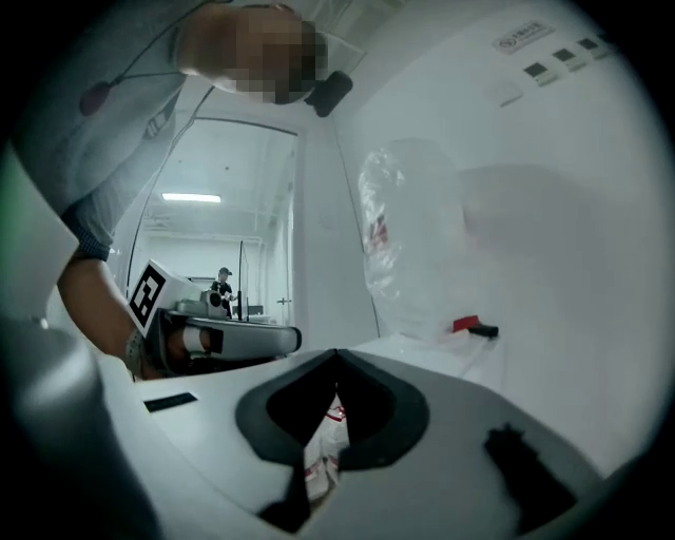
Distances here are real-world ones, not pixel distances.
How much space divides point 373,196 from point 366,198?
31mm

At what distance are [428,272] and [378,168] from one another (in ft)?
0.814

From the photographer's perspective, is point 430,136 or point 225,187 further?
point 225,187

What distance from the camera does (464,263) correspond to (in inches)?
9.72

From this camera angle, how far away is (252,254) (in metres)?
4.056

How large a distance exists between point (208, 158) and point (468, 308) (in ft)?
12.438

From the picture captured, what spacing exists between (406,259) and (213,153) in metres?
3.550

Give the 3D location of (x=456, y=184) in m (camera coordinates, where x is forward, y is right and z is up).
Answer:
(0.261, 0.240, 0.171)

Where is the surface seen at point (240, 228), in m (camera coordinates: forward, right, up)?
(3.757, -2.579, 1.033)

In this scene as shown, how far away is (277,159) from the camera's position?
2442mm

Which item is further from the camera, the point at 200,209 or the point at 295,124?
the point at 200,209

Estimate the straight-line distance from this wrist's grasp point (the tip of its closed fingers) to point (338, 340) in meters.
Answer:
0.756

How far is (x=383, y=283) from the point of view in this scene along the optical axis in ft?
1.010

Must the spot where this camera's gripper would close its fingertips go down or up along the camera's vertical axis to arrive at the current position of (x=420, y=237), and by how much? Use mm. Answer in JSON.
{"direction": "up", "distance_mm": 104}

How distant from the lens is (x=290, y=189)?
37.54 inches

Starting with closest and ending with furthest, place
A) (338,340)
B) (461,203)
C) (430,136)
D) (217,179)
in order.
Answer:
(461,203) < (430,136) < (338,340) < (217,179)

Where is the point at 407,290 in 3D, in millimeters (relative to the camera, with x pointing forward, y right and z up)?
(270, 123, -42)

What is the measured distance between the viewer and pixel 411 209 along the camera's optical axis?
0.859 feet

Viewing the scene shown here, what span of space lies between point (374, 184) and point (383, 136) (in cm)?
56.2

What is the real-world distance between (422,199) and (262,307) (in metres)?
4.258

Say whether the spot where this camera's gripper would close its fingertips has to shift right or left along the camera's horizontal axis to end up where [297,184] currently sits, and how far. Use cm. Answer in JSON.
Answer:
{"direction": "left", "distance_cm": 24.8}

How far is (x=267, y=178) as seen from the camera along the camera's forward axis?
2.749 m

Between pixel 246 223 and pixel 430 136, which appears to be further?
pixel 246 223

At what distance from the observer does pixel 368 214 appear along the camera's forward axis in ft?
1.125

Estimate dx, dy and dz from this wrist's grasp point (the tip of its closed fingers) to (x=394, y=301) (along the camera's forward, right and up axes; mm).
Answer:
(185, 115, -12)

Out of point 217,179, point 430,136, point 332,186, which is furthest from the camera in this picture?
point 217,179

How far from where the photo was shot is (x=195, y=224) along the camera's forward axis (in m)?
3.196
